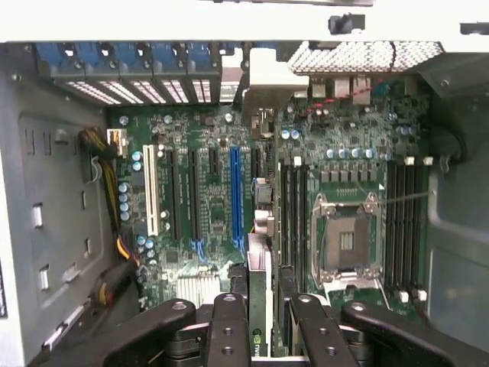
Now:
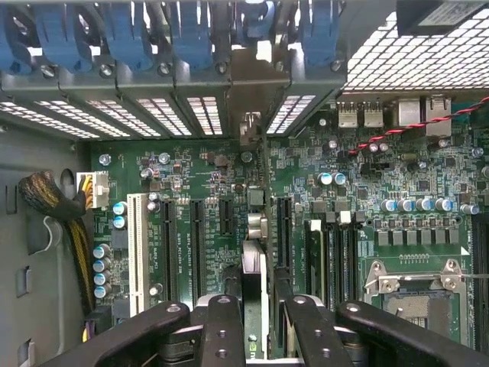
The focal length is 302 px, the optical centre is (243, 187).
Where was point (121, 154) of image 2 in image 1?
[136, 116]
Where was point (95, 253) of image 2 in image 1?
[120, 188]
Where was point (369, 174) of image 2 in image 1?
[316, 131]
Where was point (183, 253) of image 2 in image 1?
[183, 188]
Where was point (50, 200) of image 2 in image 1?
[100, 146]
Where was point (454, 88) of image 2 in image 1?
[371, 71]
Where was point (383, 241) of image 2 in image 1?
[324, 179]
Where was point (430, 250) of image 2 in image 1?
[357, 186]
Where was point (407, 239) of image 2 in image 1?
[341, 178]
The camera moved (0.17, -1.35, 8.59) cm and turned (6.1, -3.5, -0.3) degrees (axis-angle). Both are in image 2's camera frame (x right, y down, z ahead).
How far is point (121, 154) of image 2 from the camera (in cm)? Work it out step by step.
Same point in image 1: (136, 116)
Lens distortion: small
Without the rotation = (136, 116) rotated by (-6.1, 3.5, 0.3) degrees = (158, 150)
Disparity in x = 158 - 121 = 37 px
Pixels from centre = 158 - 243 = -85 px
Depth = (focal length * move right - pixels from centre * move ahead) / disparity = (302 * 0.17 - (-85) * 8.59) / 37 = (51.34 - (-730.15)) / 37 = 781.49 / 37 = 21.1 cm
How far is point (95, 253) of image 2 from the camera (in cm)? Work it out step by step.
Same point in image 1: (120, 188)
Lens distortion: small
Without the rotation = (120, 188) rotated by (-6.1, 3.5, 0.3) degrees = (140, 219)
Disparity in x = 140 - 95 = 45 px
Pixels from centre = 140 - 243 = -103 px
Depth = (focal length * move right - pixels from centre * move ahead) / disparity = (302 * 0.17 - (-103) * 8.59) / 45 = (51.34 - (-884.77)) / 45 = 936.11 / 45 = 20.8 cm
